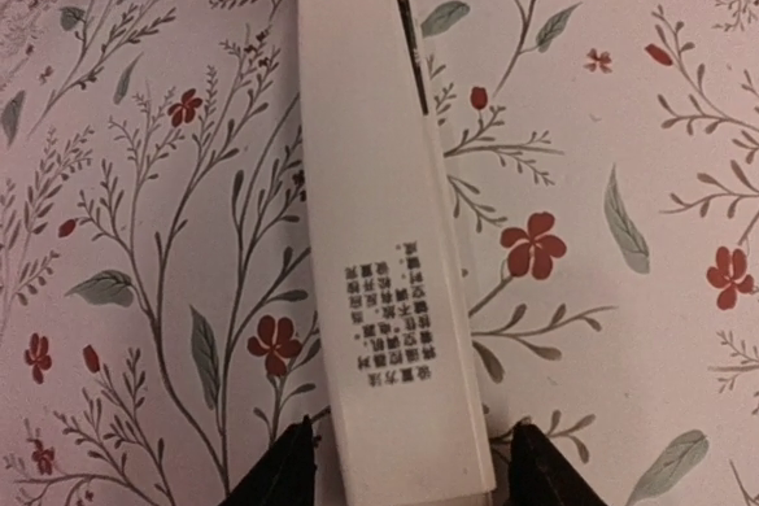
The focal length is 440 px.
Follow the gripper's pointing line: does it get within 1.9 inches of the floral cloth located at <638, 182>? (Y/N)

N

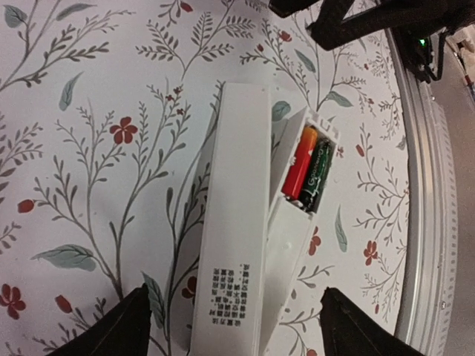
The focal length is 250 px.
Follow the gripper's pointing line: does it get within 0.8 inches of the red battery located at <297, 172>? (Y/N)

N

